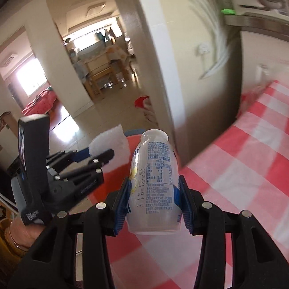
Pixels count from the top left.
The point at (116, 71) is how far from the camera, in millimeters? Reply in plain English.
Looks like 2143 millimeters.
How far back from the lens is the point at (125, 96), in millimeters? Reply in plain English.
About 1887 millimeters.
Depth reading at the upright white plastic bottle at (154, 178), in millimeters? Reply in plain English.
Maybe 95 millimeters.
